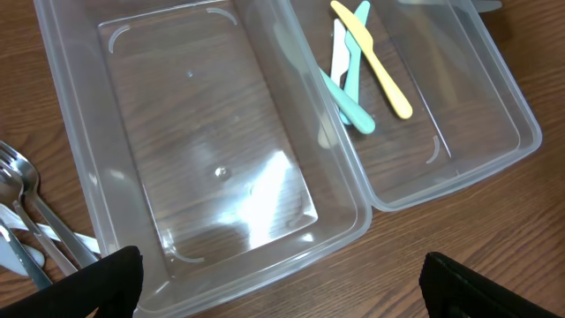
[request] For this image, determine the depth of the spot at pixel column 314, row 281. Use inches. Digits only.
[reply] 11.6
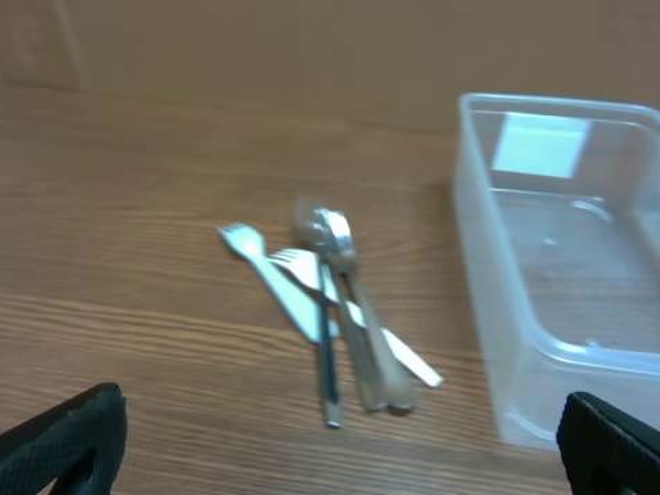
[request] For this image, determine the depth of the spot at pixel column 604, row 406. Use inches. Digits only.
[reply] 3.2
